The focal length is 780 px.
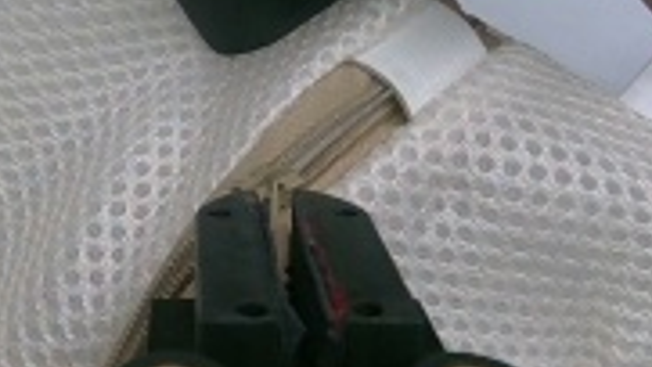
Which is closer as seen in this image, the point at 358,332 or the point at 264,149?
the point at 358,332

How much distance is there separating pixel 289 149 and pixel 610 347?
0.054 m

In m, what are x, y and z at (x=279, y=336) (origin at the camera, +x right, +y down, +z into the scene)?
(-0.005, 0.015, 0.076)

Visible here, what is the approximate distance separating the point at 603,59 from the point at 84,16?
8.20 inches

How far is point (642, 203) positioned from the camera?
0.399 feet

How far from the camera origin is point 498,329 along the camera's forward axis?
12.0 centimetres

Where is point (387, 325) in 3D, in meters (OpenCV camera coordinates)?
(0.005, 0.013, 0.075)

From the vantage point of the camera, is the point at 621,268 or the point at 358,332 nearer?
the point at 358,332

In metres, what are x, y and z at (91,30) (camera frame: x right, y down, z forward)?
(-0.044, -0.029, 0.144)

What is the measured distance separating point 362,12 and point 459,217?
0.135 feet

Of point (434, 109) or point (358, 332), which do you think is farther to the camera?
point (434, 109)

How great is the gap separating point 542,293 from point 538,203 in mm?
13

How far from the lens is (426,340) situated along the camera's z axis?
0.076m

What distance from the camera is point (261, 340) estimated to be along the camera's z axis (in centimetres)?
7.5

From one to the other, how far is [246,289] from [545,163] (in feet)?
0.201

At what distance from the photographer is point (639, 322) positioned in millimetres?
117

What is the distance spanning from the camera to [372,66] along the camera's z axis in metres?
0.132

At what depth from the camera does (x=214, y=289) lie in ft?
0.265

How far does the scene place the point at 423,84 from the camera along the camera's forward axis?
0.134m

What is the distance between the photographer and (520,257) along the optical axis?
116 millimetres
